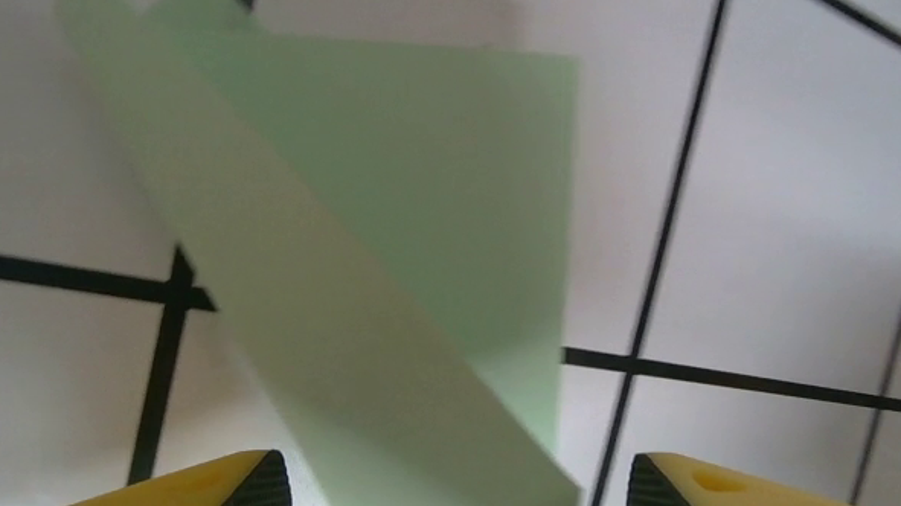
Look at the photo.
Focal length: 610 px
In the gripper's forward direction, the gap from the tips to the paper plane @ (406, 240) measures 3 cm.
